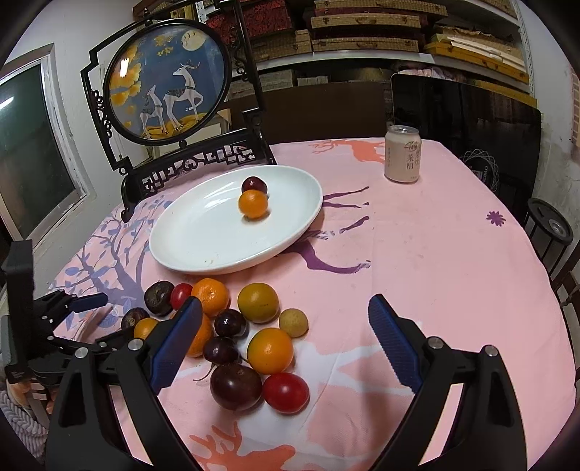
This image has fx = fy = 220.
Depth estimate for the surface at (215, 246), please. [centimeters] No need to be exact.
28

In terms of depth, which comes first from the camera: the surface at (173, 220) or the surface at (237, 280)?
surface at (237, 280)

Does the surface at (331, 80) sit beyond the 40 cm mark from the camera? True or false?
True.

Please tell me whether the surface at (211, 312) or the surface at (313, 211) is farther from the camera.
surface at (313, 211)

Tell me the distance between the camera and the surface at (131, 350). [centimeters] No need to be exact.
6

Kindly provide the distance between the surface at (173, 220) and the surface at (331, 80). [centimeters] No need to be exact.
108

